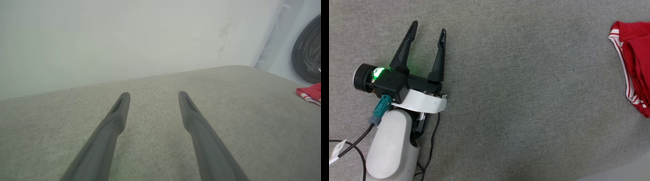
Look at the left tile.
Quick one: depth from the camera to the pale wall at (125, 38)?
About 32.5 cm.

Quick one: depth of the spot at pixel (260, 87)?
About 28.6 cm.

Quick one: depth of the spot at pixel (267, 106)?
About 21.3 cm.

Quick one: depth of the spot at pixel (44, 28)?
About 24.7 cm.

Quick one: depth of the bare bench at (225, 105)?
About 20.3 cm.

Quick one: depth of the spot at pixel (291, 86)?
About 32.2 cm.

